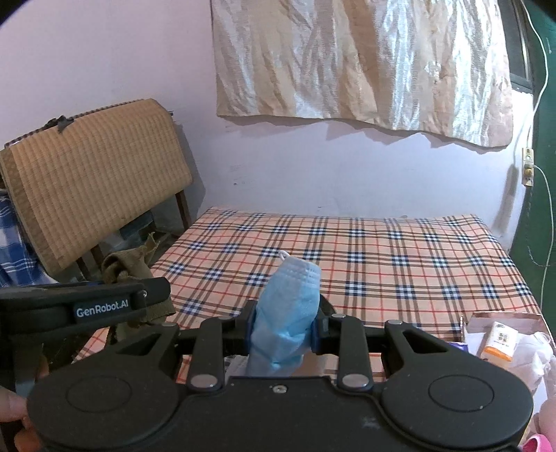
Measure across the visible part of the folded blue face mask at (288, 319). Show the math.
Physical size ≈ 2.4 cm
Edge pixels: (255, 312), (311, 325)
Size in the image = √((311 − 255)² + (325 − 312)²) = 57 px
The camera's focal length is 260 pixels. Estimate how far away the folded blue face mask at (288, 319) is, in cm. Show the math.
Distance = focal length × physical size / size in the image = 260 × 2.4 / 57 = 10.9 cm
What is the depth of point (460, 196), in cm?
90.5
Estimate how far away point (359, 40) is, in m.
0.707
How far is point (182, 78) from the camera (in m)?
0.989
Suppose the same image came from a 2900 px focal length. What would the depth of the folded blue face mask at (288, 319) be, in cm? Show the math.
Distance = focal length × physical size / size in the image = 2900 × 2.4 / 57 = 122.1 cm
